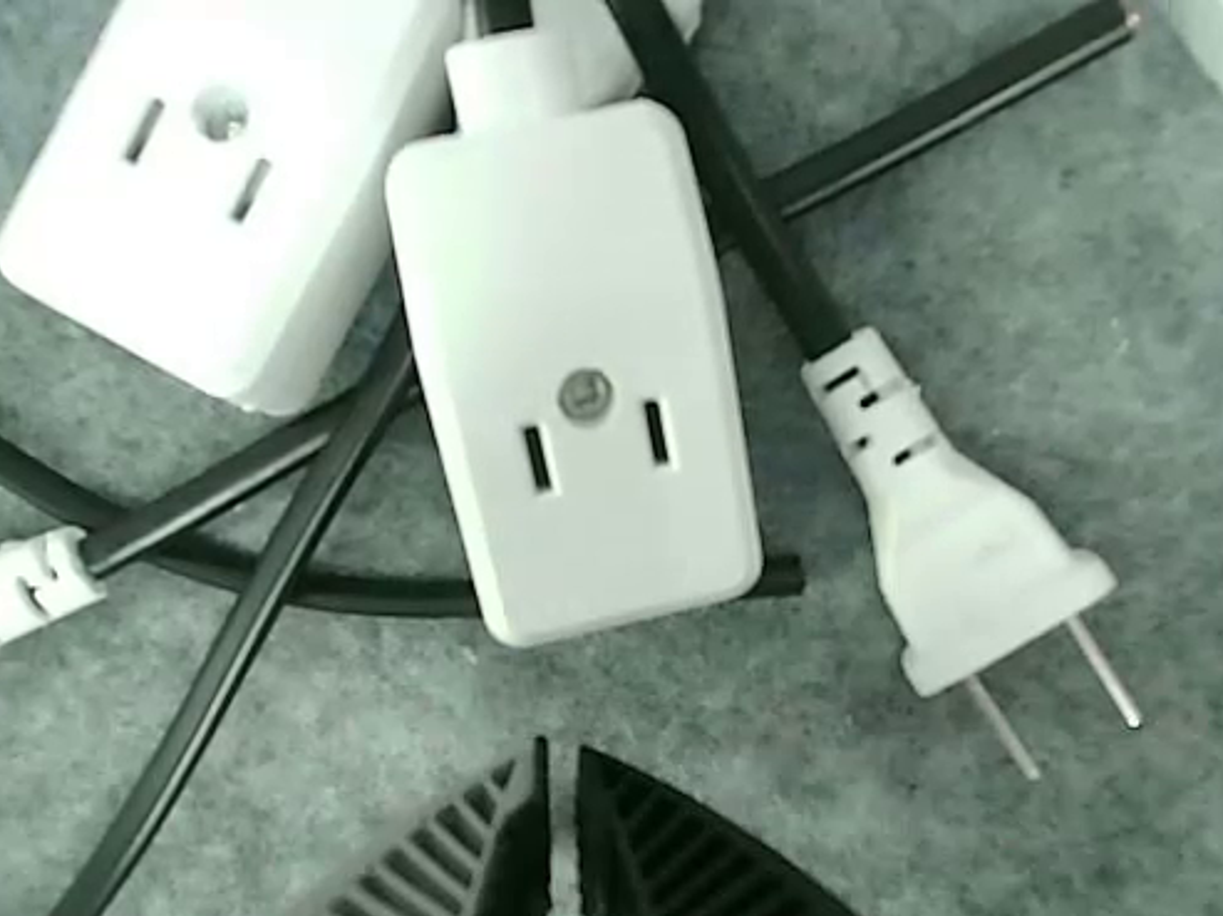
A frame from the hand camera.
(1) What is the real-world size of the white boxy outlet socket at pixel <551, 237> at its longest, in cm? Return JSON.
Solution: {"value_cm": 4.8}
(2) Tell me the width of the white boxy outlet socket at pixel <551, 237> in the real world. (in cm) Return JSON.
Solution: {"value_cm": 2.9}
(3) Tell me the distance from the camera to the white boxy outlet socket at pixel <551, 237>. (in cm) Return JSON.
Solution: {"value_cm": 10.3}
